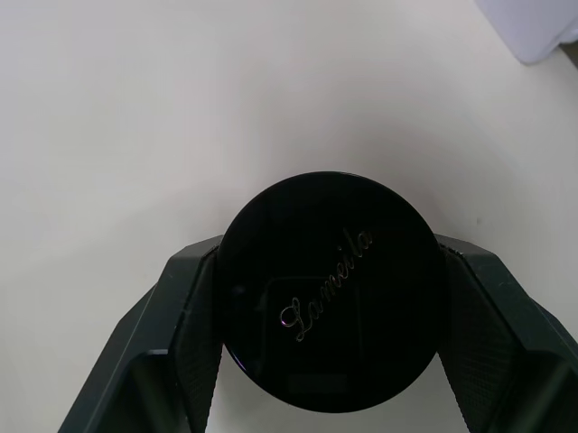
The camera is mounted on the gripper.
Question: point (277,106) further than 0.07 m from cam
True or false?
Answer: true

Question: point (386,95) further than 0.06 m from cam
True or false?
Answer: true

Question: point (236,322) further than 0.043 m from cam
True or false?
Answer: true

Question: point (480,142) further than 0.06 m from cam
True or false?
Answer: true

Question: point (205,271) further than 0.2 m from cam
True or false?
Answer: false

Question: point (341,72) further than 0.3 m from cam
True or false?
Answer: false

Question: From this vantage point, how far off is point (473,164)? Roughly is fine.
Answer: 0.12 m

Question: From point (205,271), how far is point (480,142)? Roughly is fine.
Answer: 0.10 m

